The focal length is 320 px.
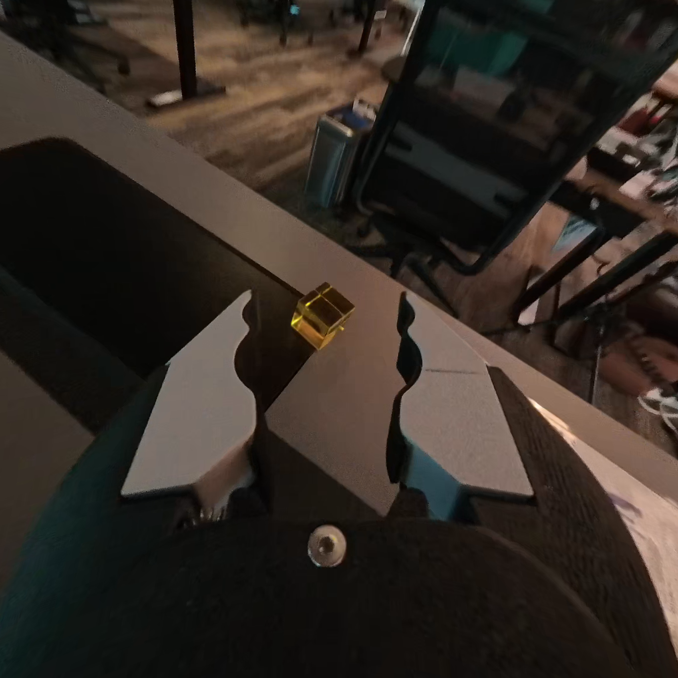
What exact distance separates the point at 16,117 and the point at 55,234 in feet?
0.439

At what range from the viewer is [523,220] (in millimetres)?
867

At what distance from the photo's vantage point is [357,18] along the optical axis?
3.735m

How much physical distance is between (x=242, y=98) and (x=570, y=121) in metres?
2.165

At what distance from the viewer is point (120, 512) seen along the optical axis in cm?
5.9

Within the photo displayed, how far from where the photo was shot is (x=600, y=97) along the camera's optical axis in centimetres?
59.7

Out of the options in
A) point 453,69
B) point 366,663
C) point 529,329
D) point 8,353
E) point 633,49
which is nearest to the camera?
point 366,663

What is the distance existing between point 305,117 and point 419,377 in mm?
2618

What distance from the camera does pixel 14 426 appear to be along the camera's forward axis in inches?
5.24

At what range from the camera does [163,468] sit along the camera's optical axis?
6.6 cm

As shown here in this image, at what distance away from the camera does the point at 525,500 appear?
6.3cm

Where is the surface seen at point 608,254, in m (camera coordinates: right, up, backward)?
(1.820, 0.581, -2.207)

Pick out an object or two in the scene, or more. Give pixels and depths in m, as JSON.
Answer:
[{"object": "desk", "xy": [362, 387], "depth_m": 0.190}]

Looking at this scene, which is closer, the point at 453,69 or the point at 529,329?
the point at 453,69

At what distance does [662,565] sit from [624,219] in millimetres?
1229

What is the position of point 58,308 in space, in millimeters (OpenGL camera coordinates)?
(-146, 17, -163)

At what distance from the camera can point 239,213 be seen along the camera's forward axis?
239 mm

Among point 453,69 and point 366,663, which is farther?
point 453,69
